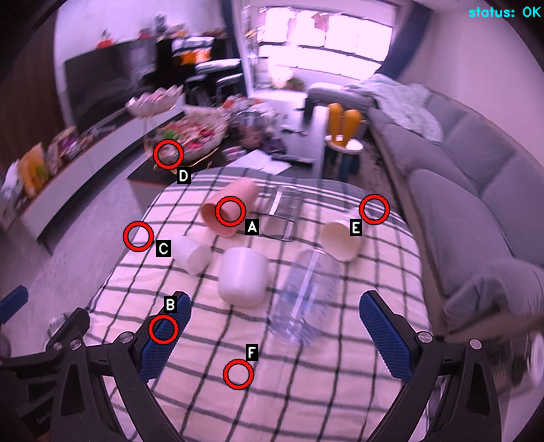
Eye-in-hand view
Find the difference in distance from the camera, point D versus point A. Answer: Point D is 240 mm farther back.
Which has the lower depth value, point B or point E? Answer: Point B, I think.
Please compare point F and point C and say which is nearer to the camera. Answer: Point F is closer to the camera.
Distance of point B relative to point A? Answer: ~266 mm
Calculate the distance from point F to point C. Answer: Estimated: 315 mm.
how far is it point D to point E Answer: It comes to 616 mm.
